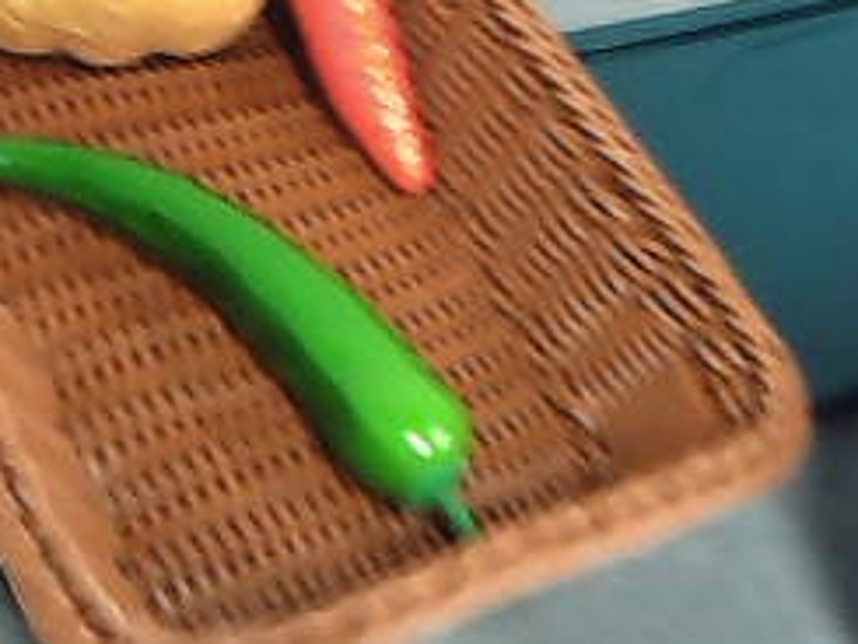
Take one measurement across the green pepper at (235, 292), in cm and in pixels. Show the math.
True span ≈ 14.3 cm
Edge pixels: (27, 136), (464, 464)
Span in the image = √((464 - 27)² + (464 - 136)²) = 546 px
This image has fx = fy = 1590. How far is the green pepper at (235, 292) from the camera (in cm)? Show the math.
Distance from the camera = focal length · true span / span in the image = 1590 · 14.3 / 546 = 41.6 cm
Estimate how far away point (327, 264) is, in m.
0.443
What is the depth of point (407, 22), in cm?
47.4
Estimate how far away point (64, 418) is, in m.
0.395
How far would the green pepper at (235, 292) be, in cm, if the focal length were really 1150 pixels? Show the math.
Distance from the camera = focal length · true span / span in the image = 1150 · 14.3 / 546 = 30.1 cm
